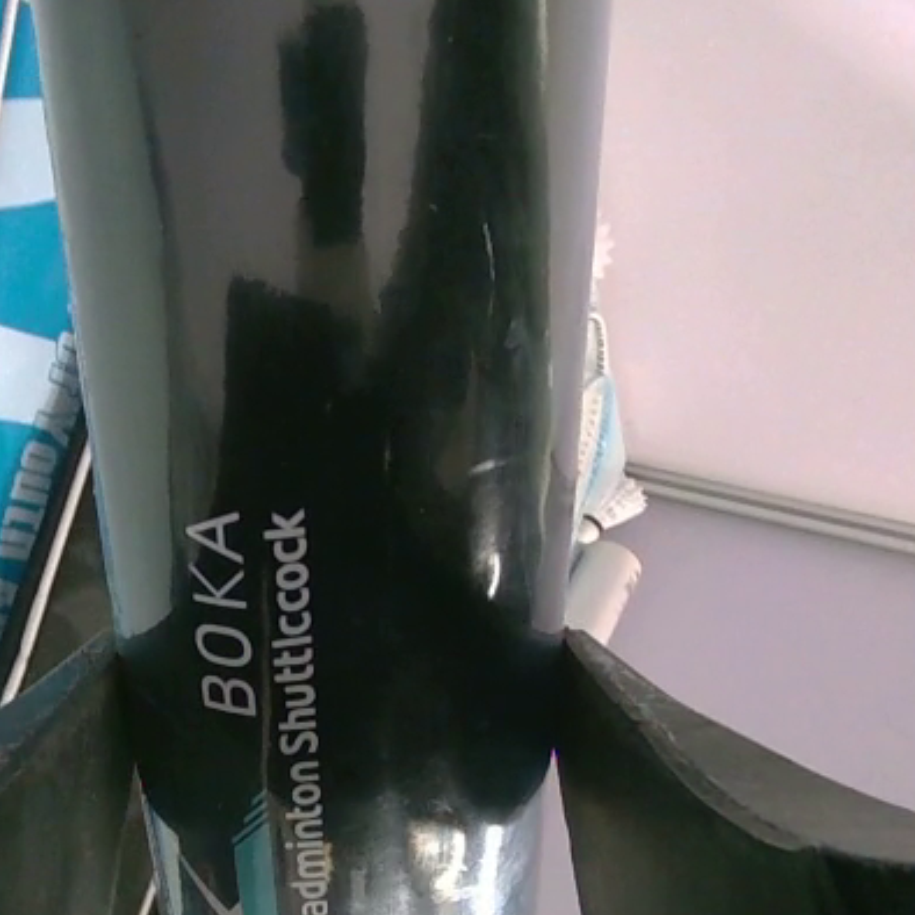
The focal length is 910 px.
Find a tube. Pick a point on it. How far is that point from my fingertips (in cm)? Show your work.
Where the fingertips would meet: at (351, 642), depth ≈ 14.9 cm
Tube: at (326, 189), depth ≈ 8.8 cm
Forward = object depth - fingertip depth = 8.8 - 14.9 = -6.1 cm
Right of the fingertips ≈ -0.2 cm
Down from the fingertips ≈ -5.1 cm
Distance = sqrt(forward^2 + right^2 + down^2) = sqrt((-6.1)^2 + (-0.2)^2 + (-5.1)^2) = 8.0 cm
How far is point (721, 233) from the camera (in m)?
0.696
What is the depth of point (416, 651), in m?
0.113
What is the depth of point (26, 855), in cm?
8.8
